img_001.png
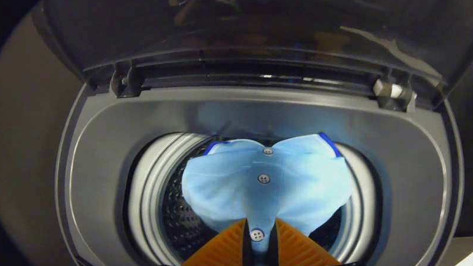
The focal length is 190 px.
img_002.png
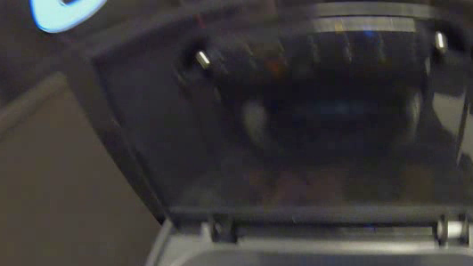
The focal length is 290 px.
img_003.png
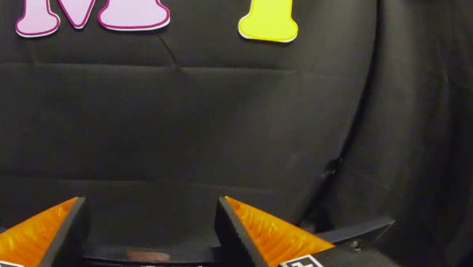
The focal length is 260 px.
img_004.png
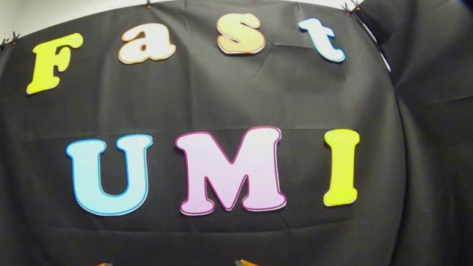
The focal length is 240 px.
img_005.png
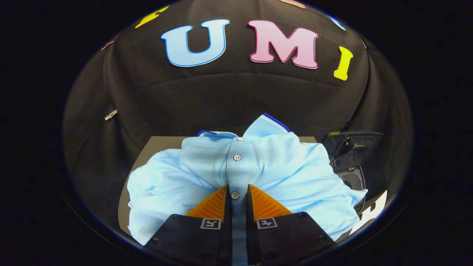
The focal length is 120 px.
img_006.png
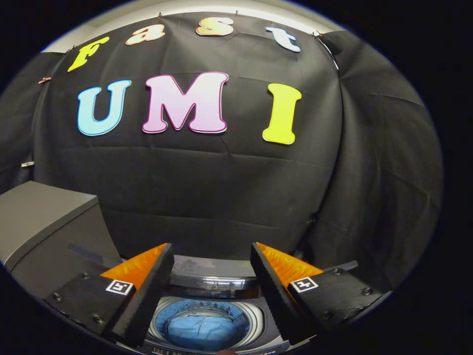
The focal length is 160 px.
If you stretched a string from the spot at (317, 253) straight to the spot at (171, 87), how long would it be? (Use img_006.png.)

The vector from the spot at (317, 253) to the spot at (171, 87) has a length of 1048 millimetres.

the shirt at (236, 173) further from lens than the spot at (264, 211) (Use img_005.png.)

Yep

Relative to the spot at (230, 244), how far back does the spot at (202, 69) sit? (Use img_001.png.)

Relative to the spot at (230, 244), the spot at (202, 69) is further back by 102 millimetres.

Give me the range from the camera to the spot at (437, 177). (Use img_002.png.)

The z-distance from the camera to the spot at (437, 177) is 214 millimetres.

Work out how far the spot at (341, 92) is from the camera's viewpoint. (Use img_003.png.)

The spot at (341, 92) is at a depth of 668 millimetres.

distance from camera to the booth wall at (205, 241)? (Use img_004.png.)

The z-distance from the camera to the booth wall at (205, 241) is 705 millimetres.

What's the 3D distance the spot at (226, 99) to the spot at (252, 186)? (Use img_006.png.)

The segment joining the spot at (226, 99) and the spot at (252, 186) has a length of 367 millimetres.

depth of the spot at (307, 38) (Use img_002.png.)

Relative to the camera, the spot at (307, 38) sits at a depth of 195 millimetres.

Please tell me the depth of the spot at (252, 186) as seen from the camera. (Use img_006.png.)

The spot at (252, 186) is at a depth of 577 millimetres.

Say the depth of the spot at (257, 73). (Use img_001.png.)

Seen from the camera, the spot at (257, 73) lies at a depth of 192 millimetres.

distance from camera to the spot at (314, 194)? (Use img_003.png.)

From the lens, the spot at (314, 194) is about 822 millimetres away.

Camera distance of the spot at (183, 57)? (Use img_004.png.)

The distance from the camera to the spot at (183, 57) is 858 millimetres.

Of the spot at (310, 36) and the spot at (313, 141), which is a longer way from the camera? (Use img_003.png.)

From the camera's viewpoint, the farther of the spot at (310, 36) and the spot at (313, 141) is the spot at (313, 141).

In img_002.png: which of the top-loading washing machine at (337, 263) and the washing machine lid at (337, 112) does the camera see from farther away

As for the top-loading washing machine at (337, 263) and the washing machine lid at (337, 112), the farther away is the top-loading washing machine.

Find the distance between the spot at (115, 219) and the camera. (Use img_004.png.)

The camera's distance to the spot at (115, 219) comes out to 693 millimetres.

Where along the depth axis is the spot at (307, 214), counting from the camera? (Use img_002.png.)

Judging by eye, the spot at (307, 214) is 294 millimetres from the camera.

